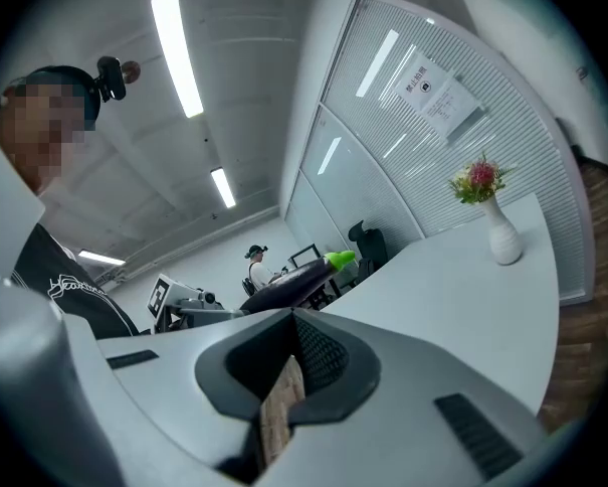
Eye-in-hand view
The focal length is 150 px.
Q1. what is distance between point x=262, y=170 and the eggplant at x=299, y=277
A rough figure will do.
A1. 447 cm

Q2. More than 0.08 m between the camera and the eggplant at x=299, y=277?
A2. Yes

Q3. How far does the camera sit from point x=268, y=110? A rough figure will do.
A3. 234 cm

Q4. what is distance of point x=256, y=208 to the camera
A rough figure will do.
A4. 468 cm

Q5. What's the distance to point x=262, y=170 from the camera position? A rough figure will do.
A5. 394 cm

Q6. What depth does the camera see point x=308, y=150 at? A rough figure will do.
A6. 203 cm

